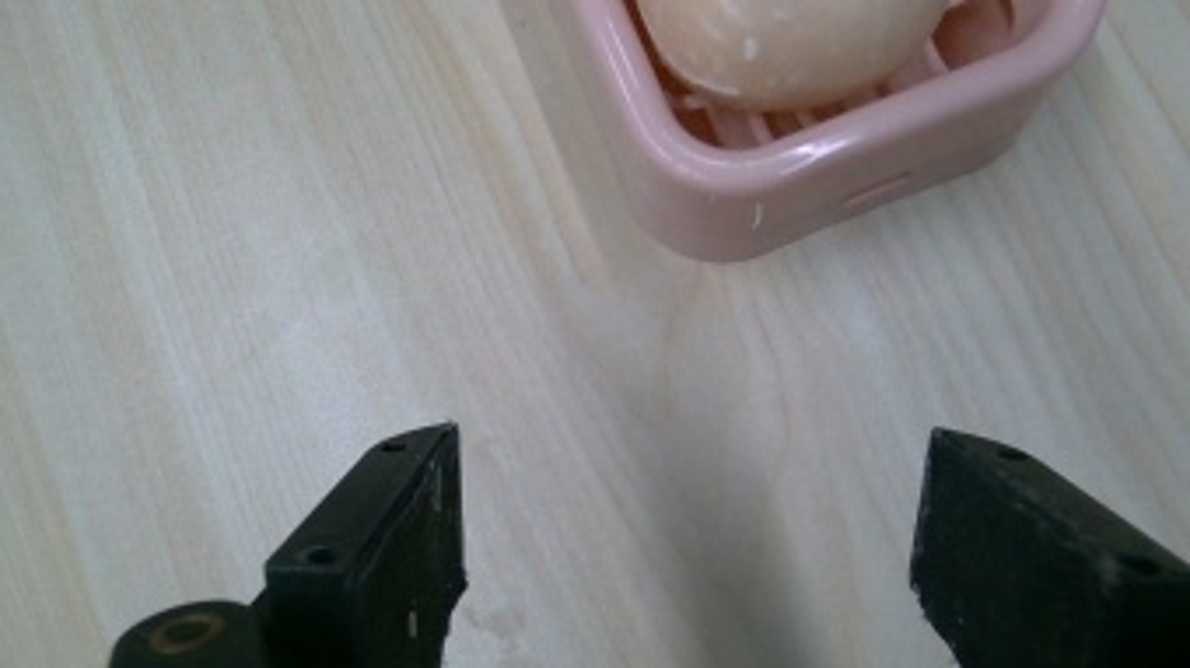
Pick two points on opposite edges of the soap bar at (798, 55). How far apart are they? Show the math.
True size: about 4.1 cm
Edges: (663, 55), (908, 55)
Size in the image = 908 - 663 = 245 px
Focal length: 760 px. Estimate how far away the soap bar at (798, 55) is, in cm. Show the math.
Distance = focal length * true size / size in the image = 760 * 4.1 / 245 = 12.7 cm
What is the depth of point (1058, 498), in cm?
7.7
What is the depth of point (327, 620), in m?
0.066
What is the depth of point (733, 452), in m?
0.155
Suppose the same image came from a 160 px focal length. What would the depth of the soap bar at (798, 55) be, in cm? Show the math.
Distance = focal length * true size / size in the image = 160 * 4.1 / 245 = 2.7 cm
